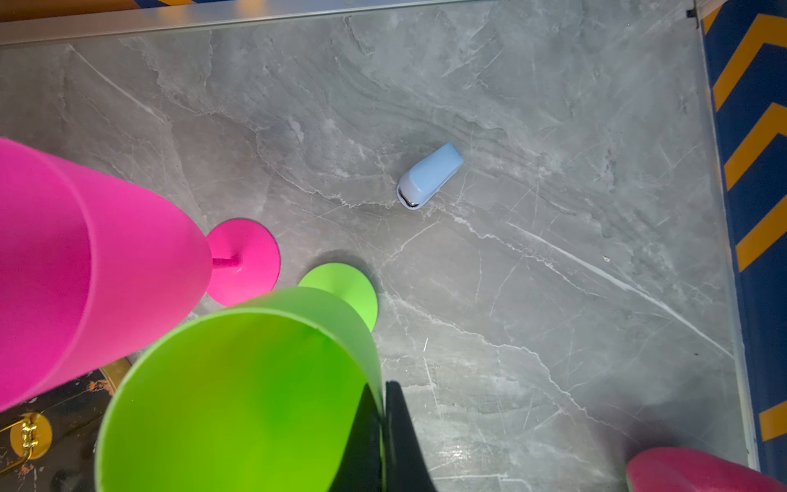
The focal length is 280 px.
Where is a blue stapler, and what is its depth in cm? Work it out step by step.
Position in the image: (430, 173)
Endpoints: (417, 164), (440, 187)
Apparent size = sqrt((440 - 417)**2 + (187 - 164)**2) = 33 px
Real size ~ 2.6 cm
Distance from the camera = focal length * real size / apparent size = 280 * 2.6 / 33 = 22.1 cm
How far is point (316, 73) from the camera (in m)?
0.26
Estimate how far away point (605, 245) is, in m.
0.25
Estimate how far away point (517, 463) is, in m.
0.25
